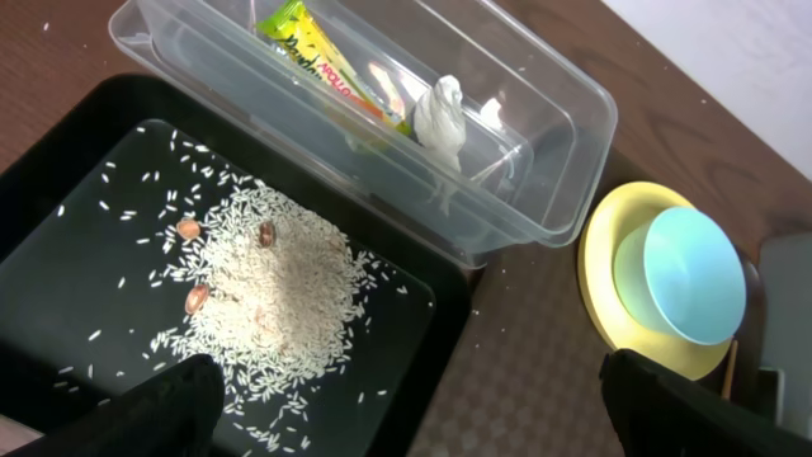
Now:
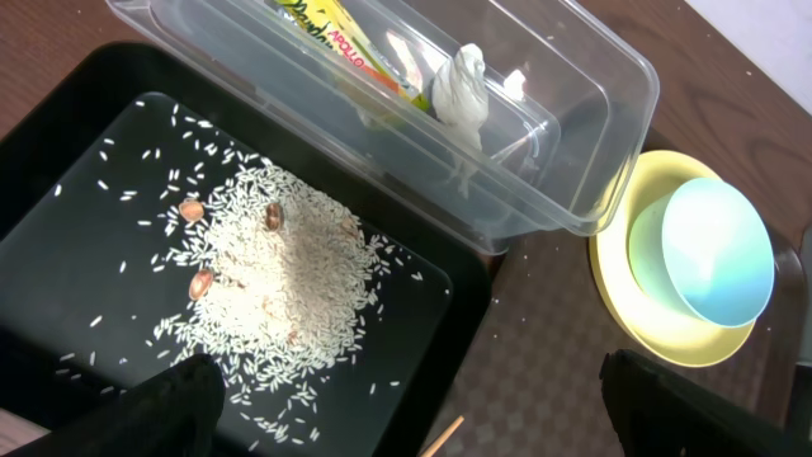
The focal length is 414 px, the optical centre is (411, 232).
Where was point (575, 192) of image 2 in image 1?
[546, 208]
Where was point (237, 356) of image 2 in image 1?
[231, 367]
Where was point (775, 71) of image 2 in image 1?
[727, 100]
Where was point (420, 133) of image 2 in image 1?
[403, 156]
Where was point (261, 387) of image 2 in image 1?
[254, 397]
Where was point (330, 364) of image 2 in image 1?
[320, 375]
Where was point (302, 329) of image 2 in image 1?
[293, 340]
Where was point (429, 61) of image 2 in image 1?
[410, 90]
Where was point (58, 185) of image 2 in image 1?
[61, 206]
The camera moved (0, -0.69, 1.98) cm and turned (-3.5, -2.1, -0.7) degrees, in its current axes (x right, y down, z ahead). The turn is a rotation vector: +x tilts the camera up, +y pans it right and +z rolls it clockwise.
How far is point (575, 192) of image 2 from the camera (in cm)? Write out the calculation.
Match in image 1: (546, 208)
Lens distortion: small
Without the rotation = (546, 208) rotated by (3.5, 2.1, 0.7) degrees = (564, 184)
Disparity in x = 564 - 575 = -11 px
Pixels from centre = 564 - 411 = 153 px
Depth = (focal length · move right - pixels from centre · move ahead) / disparity = (414 · 0 - 153 · 1.98) / (-11) = (0 - 302.94) / (-11) = -302.94 / (-11) = 27.5 cm
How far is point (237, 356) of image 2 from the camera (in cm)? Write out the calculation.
Match in image 1: (231, 367)
Lens distortion: small
Without the rotation = (231, 367) rotated by (3.5, 2.1, 0.7) degrees = (250, 336)
Disparity in y = 336 - 356 = -20 px
Pixels from centre = 336 - 232 = 104 px
Depth = (focal length · move down - pixels from centre · move ahead) / disparity = (414 · (-0.69) - 104 · 1.98) / (-20) = (-285.66 - 205.92) / (-20) = -491.58 / (-20) = 24.6 cm
